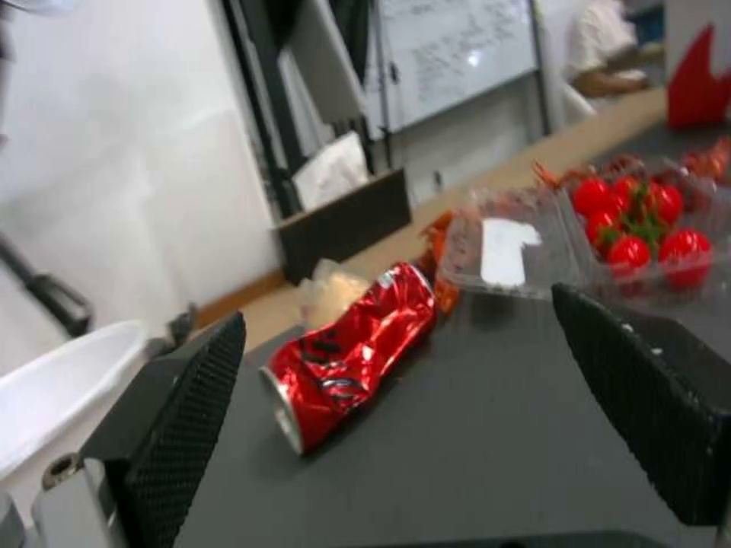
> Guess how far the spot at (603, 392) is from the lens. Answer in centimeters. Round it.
9 cm
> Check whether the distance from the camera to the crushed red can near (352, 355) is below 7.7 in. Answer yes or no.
No
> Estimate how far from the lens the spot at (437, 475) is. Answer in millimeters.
193 mm
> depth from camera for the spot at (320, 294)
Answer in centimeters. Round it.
33 cm
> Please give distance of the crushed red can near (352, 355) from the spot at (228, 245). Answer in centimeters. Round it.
41 cm
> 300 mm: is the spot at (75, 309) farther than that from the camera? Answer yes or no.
Yes
